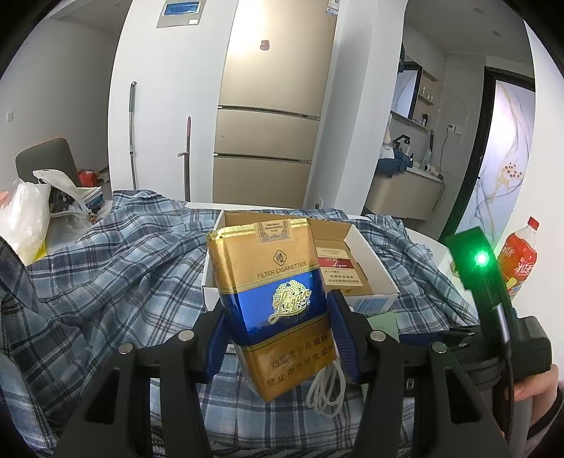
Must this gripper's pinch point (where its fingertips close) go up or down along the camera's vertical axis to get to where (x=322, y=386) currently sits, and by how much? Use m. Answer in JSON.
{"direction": "down", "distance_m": 0.102}

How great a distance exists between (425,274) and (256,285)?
0.344 m

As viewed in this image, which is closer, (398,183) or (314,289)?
(314,289)

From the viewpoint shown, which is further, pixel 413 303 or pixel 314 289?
pixel 413 303

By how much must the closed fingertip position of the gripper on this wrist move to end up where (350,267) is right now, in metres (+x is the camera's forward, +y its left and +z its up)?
(0.177, -0.101, -0.009)

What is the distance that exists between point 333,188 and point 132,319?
1.421m

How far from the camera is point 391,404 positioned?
4.2cm

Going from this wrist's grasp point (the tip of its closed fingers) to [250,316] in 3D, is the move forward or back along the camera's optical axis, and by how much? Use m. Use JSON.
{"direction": "back", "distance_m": 0.039}

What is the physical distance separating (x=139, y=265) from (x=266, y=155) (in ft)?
3.148

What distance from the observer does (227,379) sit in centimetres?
16.4

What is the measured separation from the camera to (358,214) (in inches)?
59.11

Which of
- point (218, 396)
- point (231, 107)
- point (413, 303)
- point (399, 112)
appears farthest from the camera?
point (399, 112)

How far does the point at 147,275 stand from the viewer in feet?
0.762

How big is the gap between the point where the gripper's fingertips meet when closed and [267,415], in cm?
12.0

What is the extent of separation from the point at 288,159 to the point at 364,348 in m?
1.130

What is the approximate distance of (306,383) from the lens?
0.173 meters

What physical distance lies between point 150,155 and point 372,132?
157.4cm

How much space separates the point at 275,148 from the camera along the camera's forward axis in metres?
1.055

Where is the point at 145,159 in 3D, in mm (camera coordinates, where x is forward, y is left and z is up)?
(1333, 1041, 595)

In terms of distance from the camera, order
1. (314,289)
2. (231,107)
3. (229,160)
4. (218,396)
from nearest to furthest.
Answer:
(314,289) < (218,396) < (231,107) < (229,160)

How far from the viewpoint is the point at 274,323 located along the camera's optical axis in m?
0.096

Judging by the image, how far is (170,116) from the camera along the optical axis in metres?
1.216

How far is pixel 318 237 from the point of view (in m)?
0.402

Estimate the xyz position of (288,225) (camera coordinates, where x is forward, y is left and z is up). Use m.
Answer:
(0.106, -0.003, 0.006)

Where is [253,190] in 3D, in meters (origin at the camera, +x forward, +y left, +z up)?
(1.156, 0.156, 0.260)

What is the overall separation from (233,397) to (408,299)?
11.28 inches

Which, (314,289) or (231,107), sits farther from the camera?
(231,107)
